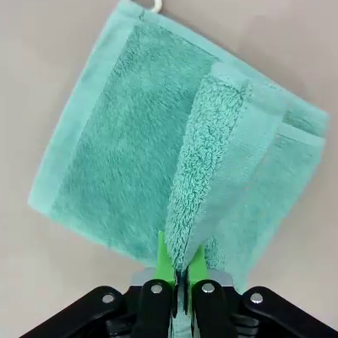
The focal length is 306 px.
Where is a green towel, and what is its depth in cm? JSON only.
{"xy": [167, 151], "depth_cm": 20.8}
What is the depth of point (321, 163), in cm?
23.1
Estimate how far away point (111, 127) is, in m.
0.204
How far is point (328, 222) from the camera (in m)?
0.247
